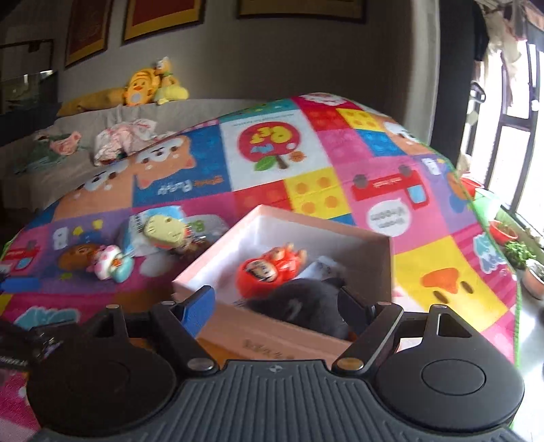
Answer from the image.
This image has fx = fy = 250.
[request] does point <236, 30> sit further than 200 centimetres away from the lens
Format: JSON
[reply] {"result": false}
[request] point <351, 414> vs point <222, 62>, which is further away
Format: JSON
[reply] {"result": "point <222, 62>"}
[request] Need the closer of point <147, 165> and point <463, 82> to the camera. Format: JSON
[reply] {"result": "point <147, 165>"}
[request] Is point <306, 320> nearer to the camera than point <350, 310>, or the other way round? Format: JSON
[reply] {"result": "point <350, 310>"}
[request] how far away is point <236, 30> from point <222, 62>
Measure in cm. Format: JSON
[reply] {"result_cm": 21.3}
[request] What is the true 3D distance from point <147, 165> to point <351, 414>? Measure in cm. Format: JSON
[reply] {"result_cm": 53.2}
